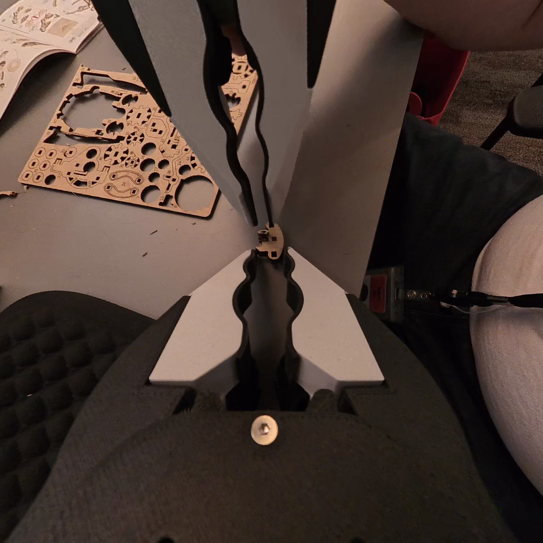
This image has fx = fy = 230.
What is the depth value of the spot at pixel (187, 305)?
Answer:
From the lens, the spot at pixel (187, 305) is about 9.0 centimeters away.
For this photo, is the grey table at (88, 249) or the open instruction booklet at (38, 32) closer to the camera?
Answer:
Out of the grey table at (88, 249) and the open instruction booklet at (38, 32), closest to the camera is the grey table.
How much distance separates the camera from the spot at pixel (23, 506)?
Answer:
The camera's distance to the spot at pixel (23, 506) comes out to 11.1 centimeters.
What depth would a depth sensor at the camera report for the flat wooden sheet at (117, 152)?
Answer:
The distance between the lens and the flat wooden sheet at (117, 152) is 19.3 centimeters.
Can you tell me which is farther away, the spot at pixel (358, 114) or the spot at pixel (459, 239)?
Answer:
Checking the spot at pixel (358, 114) against the spot at pixel (459, 239), the farther from the camera turns out to be the spot at pixel (459, 239).
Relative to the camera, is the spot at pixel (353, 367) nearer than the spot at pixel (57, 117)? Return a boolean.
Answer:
true
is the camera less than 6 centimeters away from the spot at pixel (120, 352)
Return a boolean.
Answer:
false
